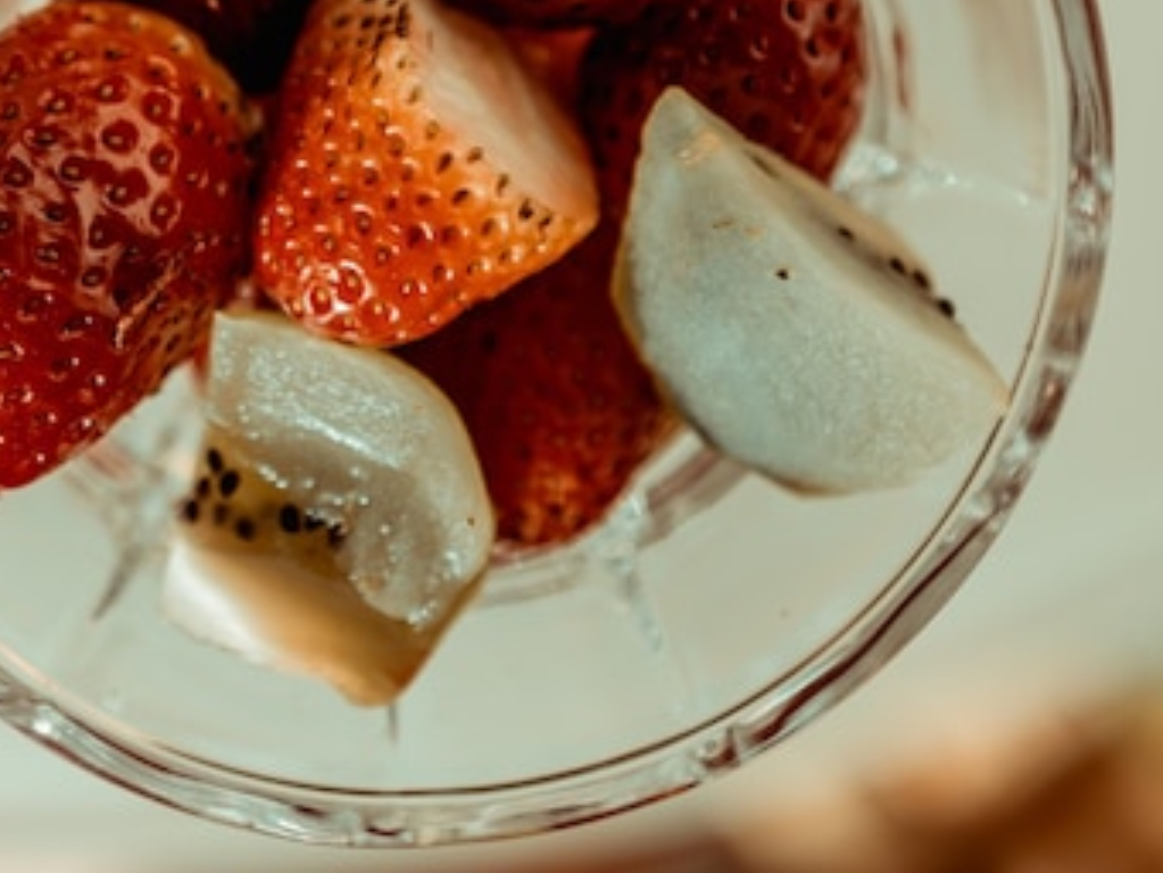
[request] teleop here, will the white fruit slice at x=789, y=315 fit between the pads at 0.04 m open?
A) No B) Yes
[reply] B
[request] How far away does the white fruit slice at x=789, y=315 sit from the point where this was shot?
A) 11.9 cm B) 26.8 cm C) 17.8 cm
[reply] B
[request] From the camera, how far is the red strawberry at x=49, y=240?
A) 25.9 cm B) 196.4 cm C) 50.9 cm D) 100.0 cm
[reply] A
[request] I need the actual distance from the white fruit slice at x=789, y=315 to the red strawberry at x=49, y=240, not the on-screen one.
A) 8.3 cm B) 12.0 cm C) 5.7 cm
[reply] C
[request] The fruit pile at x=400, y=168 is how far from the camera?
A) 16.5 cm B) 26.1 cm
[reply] B
